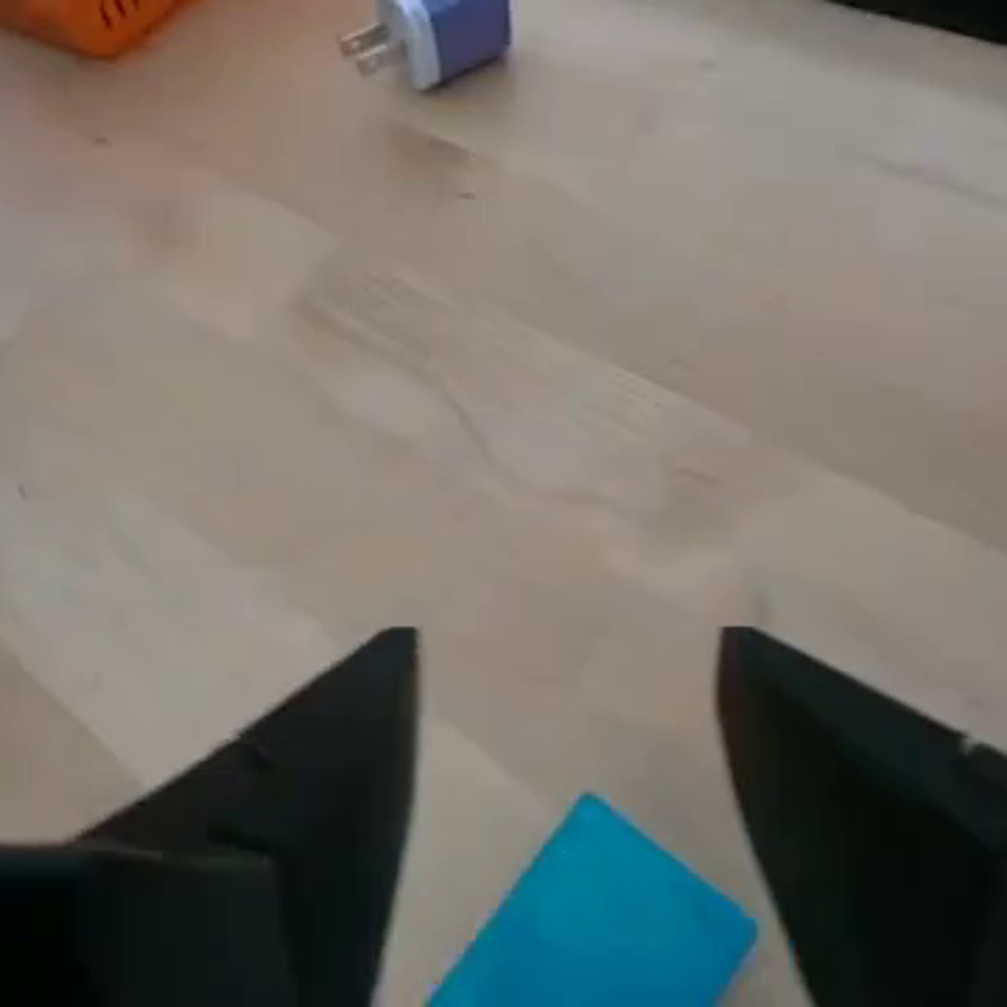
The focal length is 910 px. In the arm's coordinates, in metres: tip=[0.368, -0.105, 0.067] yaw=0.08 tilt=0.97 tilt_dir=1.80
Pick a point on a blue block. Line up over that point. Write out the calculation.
Blue block: at (616, 932)
Spot straight below the gripper: (609, 792)
Offset right in the image ≈ -0.001 m
Offset up in the image ≈ -0.022 m
Image right, in the arm's axes = (cos(yaw), sin(yaw)) = (cos(0.08), sin(0.08)) = (0.997, 0.080)
Image up, in the arm's axes = (-sin(yaw), cos(yaw)) = (-0.080, 0.997)
Move = offset right × image right + offset up × image up = -0.001 × (0.997, 0.080) + (-0.022) × (-0.080, 0.997) = (0.001, -0.022) m
New position = tip + move = (0.368, -0.105) + (0.001, -0.022) = (0.369, -0.127) m
Distance to move = √(0.001² + (-0.022)²) = 0.022 m
Lined up before moving (within 0.02 m)? 0.022 ≥ 0.02, so no
